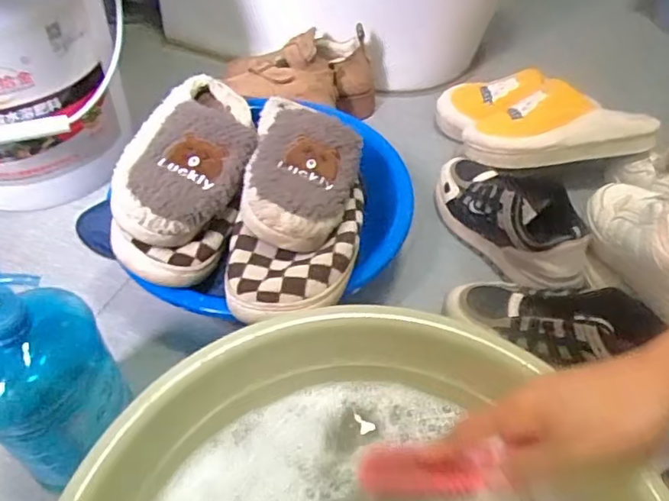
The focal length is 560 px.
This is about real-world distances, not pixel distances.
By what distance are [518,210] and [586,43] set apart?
2.124 ft

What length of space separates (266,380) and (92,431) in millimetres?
149

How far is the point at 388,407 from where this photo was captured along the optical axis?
48.4 cm

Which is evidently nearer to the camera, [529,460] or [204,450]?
[529,460]

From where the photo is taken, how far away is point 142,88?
3.327ft

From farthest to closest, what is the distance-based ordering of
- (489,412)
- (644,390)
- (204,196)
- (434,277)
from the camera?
(434,277) > (204,196) > (489,412) > (644,390)

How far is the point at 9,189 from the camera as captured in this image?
0.729 meters

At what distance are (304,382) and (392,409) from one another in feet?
0.262

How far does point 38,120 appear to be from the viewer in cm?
64.4

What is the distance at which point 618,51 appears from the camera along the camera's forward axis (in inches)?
43.16

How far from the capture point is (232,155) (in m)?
0.563

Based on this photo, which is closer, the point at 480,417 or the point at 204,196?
the point at 480,417

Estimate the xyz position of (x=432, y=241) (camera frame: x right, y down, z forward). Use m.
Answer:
(0.134, -0.012, 0.762)

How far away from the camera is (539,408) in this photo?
1.059 feet

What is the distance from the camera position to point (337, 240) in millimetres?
555

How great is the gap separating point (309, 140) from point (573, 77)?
29.78 inches

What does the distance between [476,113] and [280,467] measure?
56.6 centimetres

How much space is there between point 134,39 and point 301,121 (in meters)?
0.588

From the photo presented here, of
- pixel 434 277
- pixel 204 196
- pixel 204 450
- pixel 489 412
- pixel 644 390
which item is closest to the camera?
pixel 644 390

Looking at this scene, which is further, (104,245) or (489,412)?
(104,245)

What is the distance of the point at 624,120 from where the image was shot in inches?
28.59

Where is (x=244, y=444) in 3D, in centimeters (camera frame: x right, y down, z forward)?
(-7.5, 16.0, 46.1)

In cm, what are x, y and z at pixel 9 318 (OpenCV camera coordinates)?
(-22.8, 4.8, 39.2)
